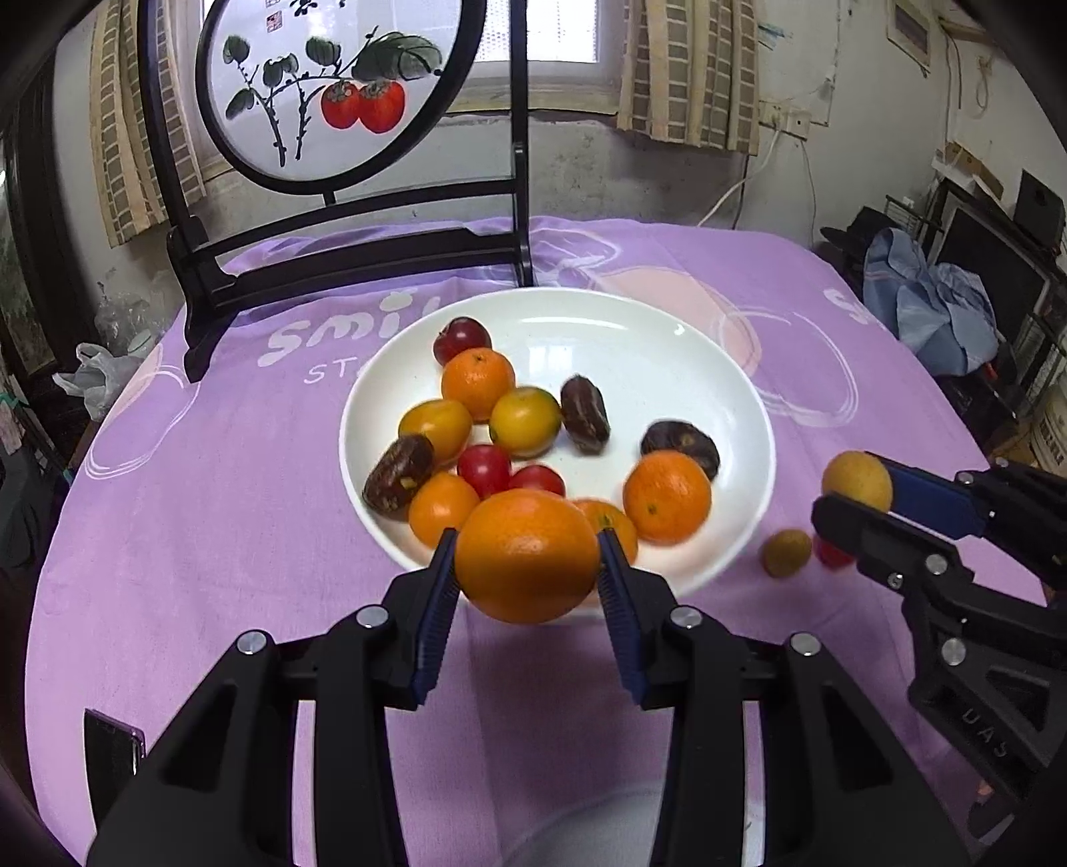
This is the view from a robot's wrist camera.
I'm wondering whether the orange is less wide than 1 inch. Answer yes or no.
no
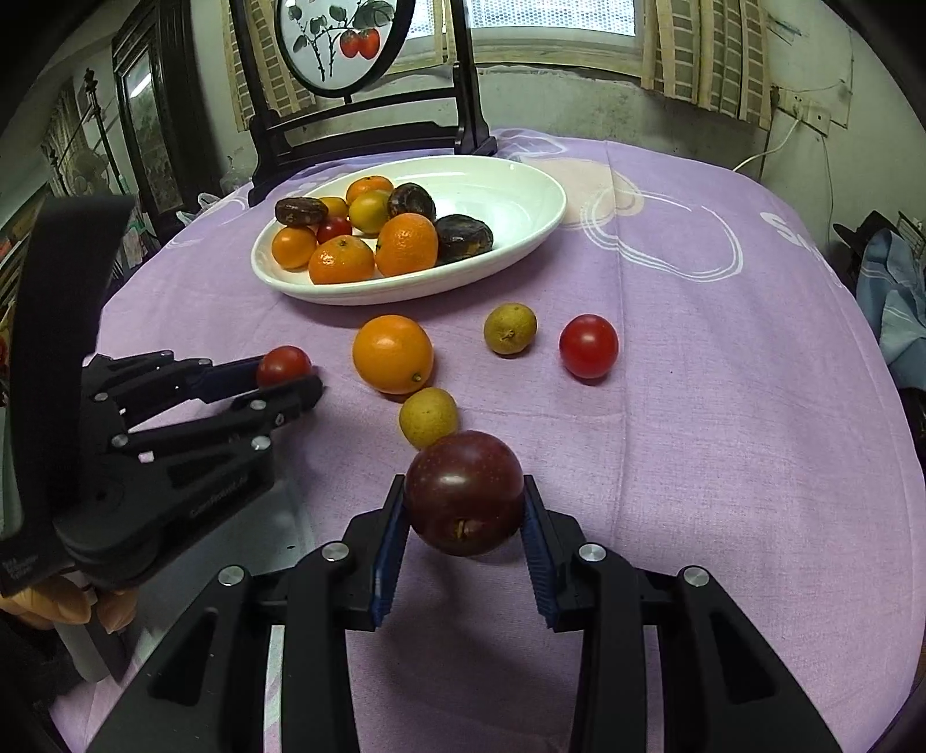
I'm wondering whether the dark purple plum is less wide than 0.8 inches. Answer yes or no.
no
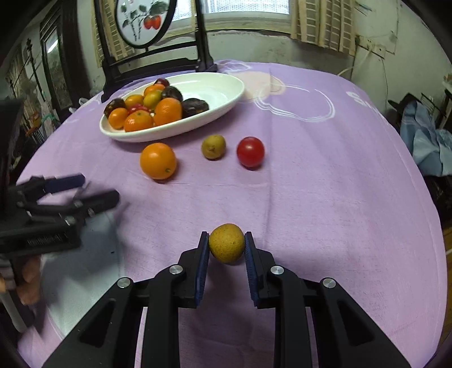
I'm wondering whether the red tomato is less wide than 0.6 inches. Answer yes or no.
no
